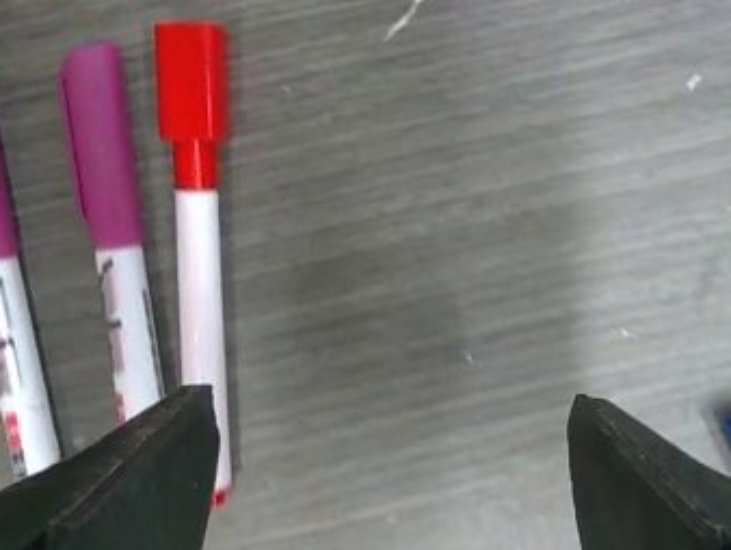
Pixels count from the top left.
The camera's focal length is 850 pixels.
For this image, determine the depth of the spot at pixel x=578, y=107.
183 millimeters from the camera.

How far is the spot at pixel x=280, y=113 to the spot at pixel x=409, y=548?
About 105 millimeters apart.

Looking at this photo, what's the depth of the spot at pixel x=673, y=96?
It's roughly 182 millimeters from the lens.

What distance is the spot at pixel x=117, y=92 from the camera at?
The camera is 179 millimeters from the spot at pixel x=117, y=92.

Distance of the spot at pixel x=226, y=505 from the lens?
The camera is 199 millimeters from the spot at pixel x=226, y=505.

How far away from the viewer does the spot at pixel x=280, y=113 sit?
It's roughly 186 millimeters from the lens.

